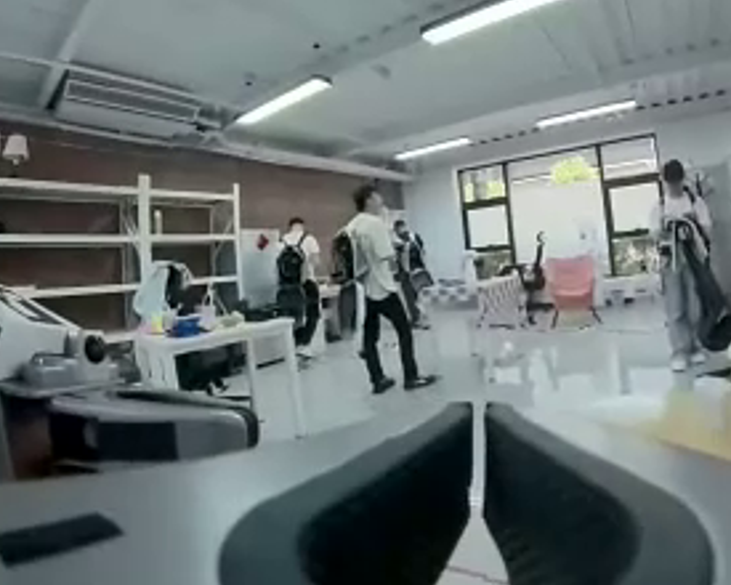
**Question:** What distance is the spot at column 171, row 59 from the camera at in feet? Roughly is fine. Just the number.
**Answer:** 11

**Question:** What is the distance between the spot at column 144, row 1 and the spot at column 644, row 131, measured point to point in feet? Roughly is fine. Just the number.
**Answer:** 18

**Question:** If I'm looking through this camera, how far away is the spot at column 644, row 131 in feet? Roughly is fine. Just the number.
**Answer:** 13

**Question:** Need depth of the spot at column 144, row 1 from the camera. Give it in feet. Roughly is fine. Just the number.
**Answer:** 8

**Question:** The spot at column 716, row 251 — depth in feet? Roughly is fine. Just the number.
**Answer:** 13

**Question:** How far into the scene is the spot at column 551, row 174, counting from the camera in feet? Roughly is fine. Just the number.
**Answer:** 15

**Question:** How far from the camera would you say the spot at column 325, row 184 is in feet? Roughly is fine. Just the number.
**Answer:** 20

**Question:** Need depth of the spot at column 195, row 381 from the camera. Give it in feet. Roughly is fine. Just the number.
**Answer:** 10

